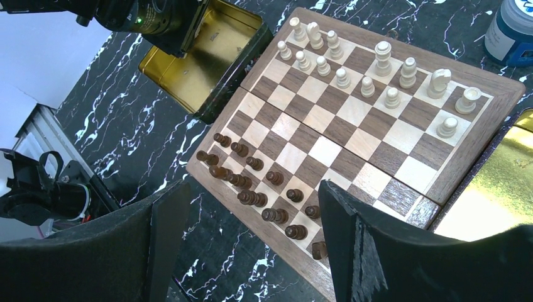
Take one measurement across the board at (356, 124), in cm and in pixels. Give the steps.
True size ≈ 28.4 cm
Edge pixels: (270, 246), (412, 46)
Size in pixels = √((412 - 270)² + (246 - 46)²) = 245 px
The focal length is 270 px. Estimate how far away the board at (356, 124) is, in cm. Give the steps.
Distance from the camera = focal length × true size / size in pixels = 270 × 28.4 / 245 = 31.3 cm
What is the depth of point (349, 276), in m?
0.097
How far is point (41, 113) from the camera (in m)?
0.636
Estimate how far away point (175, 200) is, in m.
0.125
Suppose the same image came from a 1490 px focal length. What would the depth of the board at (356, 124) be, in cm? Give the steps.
Distance from the camera = focal length × true size / size in pixels = 1490 × 28.4 / 245 = 172.7 cm
